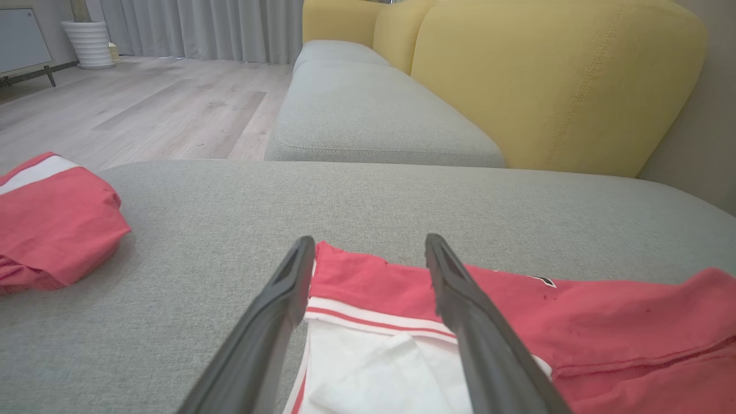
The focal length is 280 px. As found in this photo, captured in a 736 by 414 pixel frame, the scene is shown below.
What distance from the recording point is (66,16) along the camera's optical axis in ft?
7.240

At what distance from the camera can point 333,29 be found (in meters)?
2.424

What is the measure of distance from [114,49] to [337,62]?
2.858 meters

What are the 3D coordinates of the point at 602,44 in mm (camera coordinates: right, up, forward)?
(441, 331, 504)

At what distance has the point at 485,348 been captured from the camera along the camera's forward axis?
62mm

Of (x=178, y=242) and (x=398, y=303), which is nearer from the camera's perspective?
(x=398, y=303)

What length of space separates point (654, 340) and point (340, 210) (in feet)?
0.944

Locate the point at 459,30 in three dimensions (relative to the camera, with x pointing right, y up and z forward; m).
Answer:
(0.327, 0.677, 0.985)

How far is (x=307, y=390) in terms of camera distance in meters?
0.167

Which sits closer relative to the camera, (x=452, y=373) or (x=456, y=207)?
(x=452, y=373)

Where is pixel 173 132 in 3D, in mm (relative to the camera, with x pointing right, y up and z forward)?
(-982, 442, 1392)

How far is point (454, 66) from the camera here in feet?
3.331

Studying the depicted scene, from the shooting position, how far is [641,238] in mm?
326

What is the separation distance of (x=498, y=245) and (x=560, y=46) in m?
0.551

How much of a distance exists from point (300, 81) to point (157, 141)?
81.3cm

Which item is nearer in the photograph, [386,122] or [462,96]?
[386,122]

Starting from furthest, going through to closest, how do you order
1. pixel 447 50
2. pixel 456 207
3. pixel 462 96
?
pixel 447 50
pixel 462 96
pixel 456 207

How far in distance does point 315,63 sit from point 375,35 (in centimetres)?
146.2

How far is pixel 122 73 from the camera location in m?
2.331

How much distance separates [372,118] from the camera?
0.663m

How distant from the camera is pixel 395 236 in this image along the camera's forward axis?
0.930ft

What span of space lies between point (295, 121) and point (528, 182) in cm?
49.9

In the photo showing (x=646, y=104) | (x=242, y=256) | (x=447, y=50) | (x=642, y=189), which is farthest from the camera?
(x=447, y=50)
